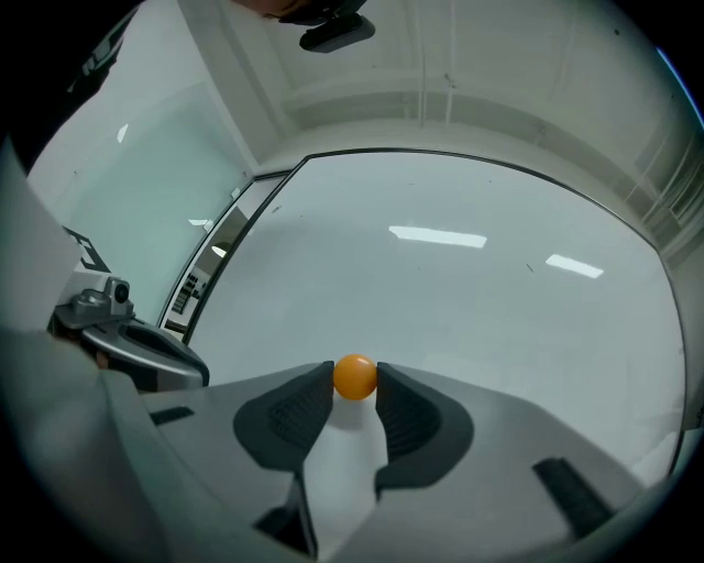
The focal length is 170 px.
> is the spot at pixel x=330, y=341 further away than 0.1 m from cam
yes
> The spot at pixel x=370, y=280 to the spot at pixel x=261, y=317, how far?
approx. 0.13 m
> Estimate how far from the lens the spot at pixel x=339, y=265 is.
approx. 0.18 m
> Report the depth value at the spot at pixel x=394, y=218.
approx. 0.20 m
> What depth does the camera see the spot at pixel x=370, y=280 at?
approx. 0.16 m
> How far does the spot at pixel x=277, y=140 lie from the point of view of this shot?
approx. 1.45 m
> Let me know the depth of the spot at pixel x=231, y=148.
approx. 0.89 m
